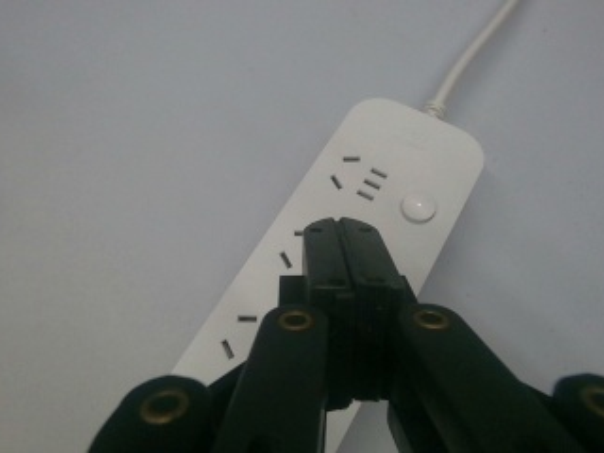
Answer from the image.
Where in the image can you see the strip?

(380, 138)

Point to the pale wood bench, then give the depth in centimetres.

Pale wood bench not found

